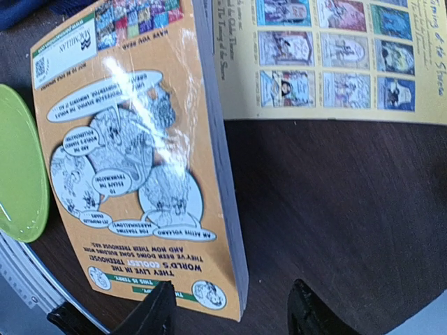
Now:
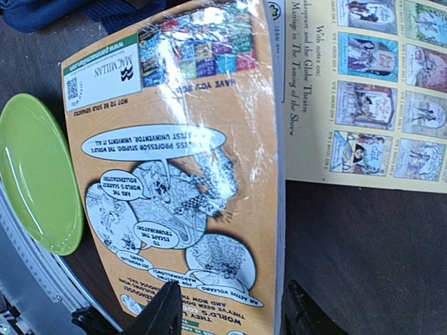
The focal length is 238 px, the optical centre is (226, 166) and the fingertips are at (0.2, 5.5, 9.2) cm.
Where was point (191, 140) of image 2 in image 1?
[136, 83]
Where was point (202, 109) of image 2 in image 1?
[144, 56]
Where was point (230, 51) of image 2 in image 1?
[163, 10]
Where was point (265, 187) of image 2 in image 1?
[197, 109]
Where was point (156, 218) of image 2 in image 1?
[110, 163]
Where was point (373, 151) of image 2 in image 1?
[298, 84]
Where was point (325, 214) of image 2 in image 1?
[268, 152]
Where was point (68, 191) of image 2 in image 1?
[35, 171]
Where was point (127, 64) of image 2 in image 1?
[86, 36]
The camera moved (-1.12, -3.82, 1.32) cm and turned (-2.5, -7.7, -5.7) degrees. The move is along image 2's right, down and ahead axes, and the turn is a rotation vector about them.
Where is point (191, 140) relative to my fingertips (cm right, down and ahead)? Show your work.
Same point in image 1: (136, 83)
Lens distortion: too large to triangulate
Estimated depth ≈ 9.5 cm
Right of the camera = (x − centre x) × depth ÷ focal length = (191 − 226) × 9.5 ÷ 238 = -1.4 cm
Down from the camera = (y − centre y) × depth ÷ focal length = (140 − 166) × 9.5 ÷ 238 = -1.0 cm
Offset = (right, down, depth) − fingertips = (-1.4, -1.0, 9.5) − (0.2, 5.5, 9.2) = (-1.6, -6.5, 0.3) cm
If I closed now, would that point be between the fingertips? no
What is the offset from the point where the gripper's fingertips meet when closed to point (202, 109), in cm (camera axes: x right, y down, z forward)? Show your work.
Same point in image 1: (144, 56)
Lens distortion: too large to triangulate
Estimated depth ≈ 9.0 cm
Right of the camera = (x − centre x) × depth ÷ focal length = (202 − 226) × 9.0 ÷ 238 = -0.9 cm
Down from the camera = (y − centre y) × depth ÷ focal length = (109 − 166) × 9.0 ÷ 238 = -2.2 cm
Offset = (right, down, depth) − fingertips = (-0.9, -2.2, 9.0) − (0.2, 5.5, 9.2) = (-1.1, -7.7, -0.2) cm
If I closed now, would that point be between the fingertips? no
